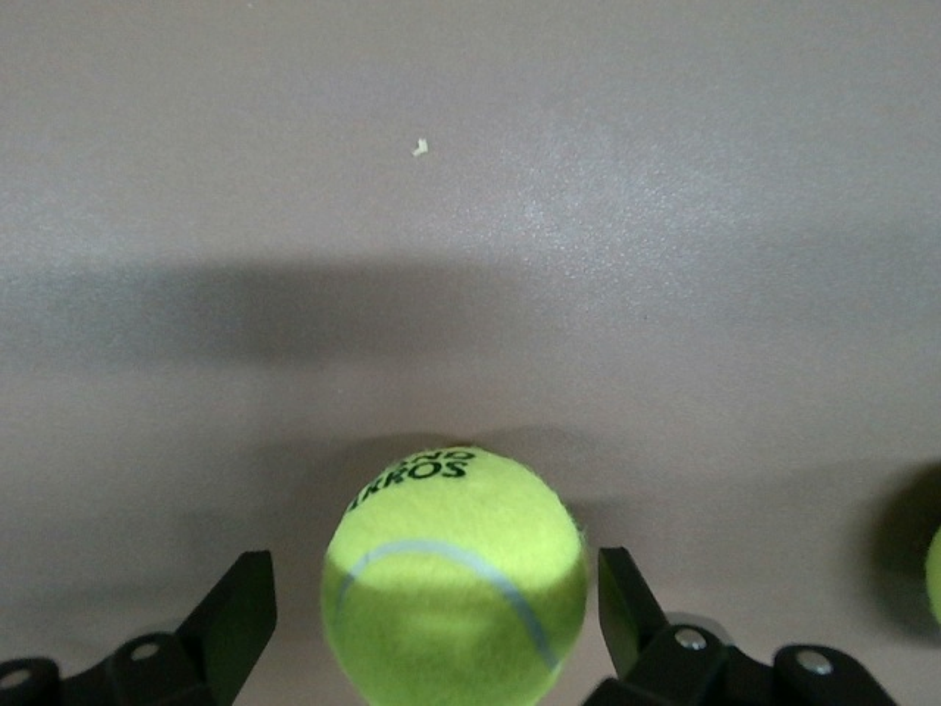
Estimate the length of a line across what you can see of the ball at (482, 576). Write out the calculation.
Real size ≈ 6.2 cm
Endpoints: (322, 576), (587, 576)
Apparent size = 587 − 322 = 265 px
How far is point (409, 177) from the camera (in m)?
0.160
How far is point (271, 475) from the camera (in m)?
0.173
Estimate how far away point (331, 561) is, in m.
0.132
